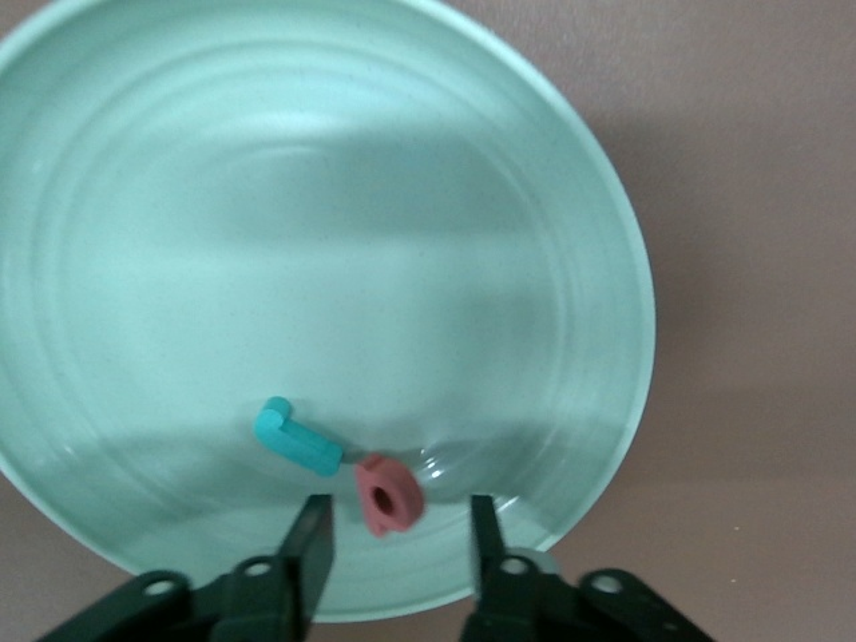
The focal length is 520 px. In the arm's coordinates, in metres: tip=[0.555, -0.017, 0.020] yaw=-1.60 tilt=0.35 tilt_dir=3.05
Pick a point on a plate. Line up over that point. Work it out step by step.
Plate: at (335, 206)
Going straight down, the gripper lands at: (399, 522)
Offset right in the image ≈ -0.016 m
Offset up in the image ≈ 0.095 m
Image right, in the arm's axes = (cos(yaw), sin(yaw)) = (cos(-1.60), sin(-1.60)) = (-0.029, -1.000)
Image up, in the arm's axes = (-sin(yaw), cos(yaw)) = (1.000, -0.029)
Move = offset right × image right + offset up × image up = -0.016 × (-0.029, -1.000) + 0.095 × (1.000, -0.029) = (0.095, 0.013) m
Target = tip + move = (0.555, -0.017) + (0.095, 0.013) = (0.650, -0.004) m
Distance to move = √(0.095² + 0.013²) = 0.096 m
Lined up before moving (within 0.02 m)? 0.096 ≥ 0.02, so no
